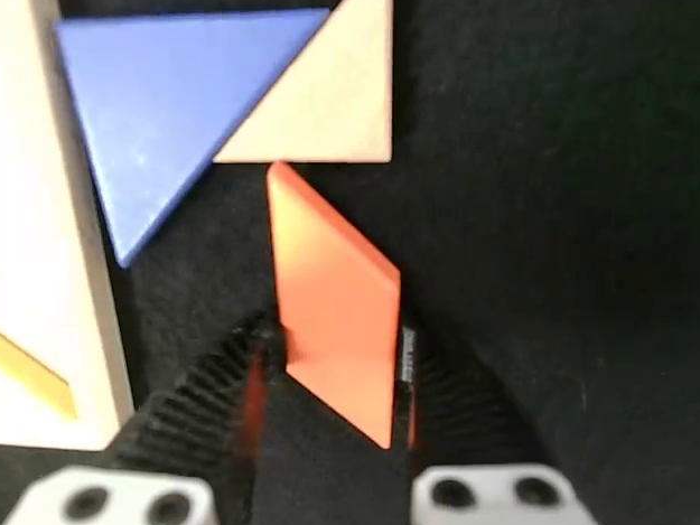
- How far is the tan triangle at <330, 100> away from the orange parallelogram at <330, 313>? Tell me briefly.
- Just about 46 mm.
- How far is the dark blue triangle at <157, 100> away from point <201, 362>? Tell me briefly.
- About 51 mm.
- Next, the distance between point <231, 274> and point <84, 91>. Tell me briefly.
- About 47 mm, straight-line.
- The dark blue triangle at <157, 100> — depth? Answer in a sentence.
- The camera is 91 mm from the dark blue triangle at <157, 100>.
- Depth of point <201, 362> from the viewer? Tell me briefly.
- Around 104 mm.
- From the camera, how far is the tan triangle at <330, 100>? Tell me briefly.
- Roughly 91 mm from the viewpoint.
- Guess how far the orange parallelogram at <330, 313> is from the lens. Tell me briefly.
- Roughly 112 mm.
- Tell me if point <231, 274> is nearer to the camera than 200 mm.
- yes
